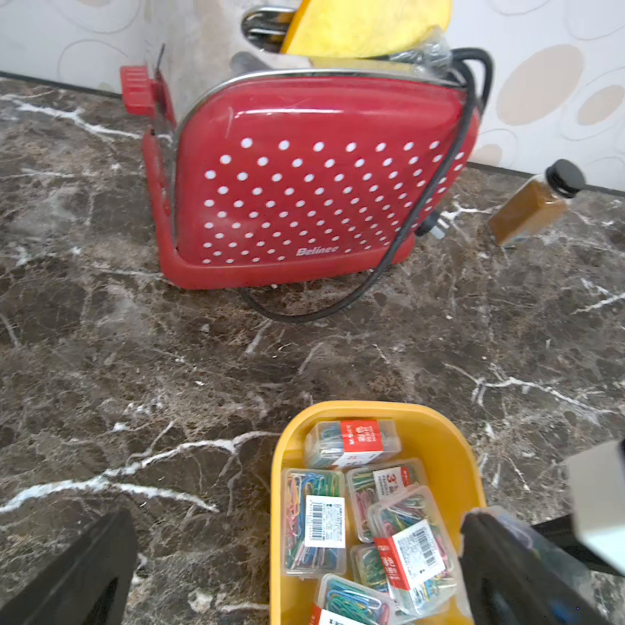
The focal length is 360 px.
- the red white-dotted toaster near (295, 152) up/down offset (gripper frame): Up by 75mm.
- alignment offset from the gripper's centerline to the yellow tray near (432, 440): Right by 115mm, down by 133mm.
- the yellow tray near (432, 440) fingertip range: 245mm.
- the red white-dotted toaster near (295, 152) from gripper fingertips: 208mm.
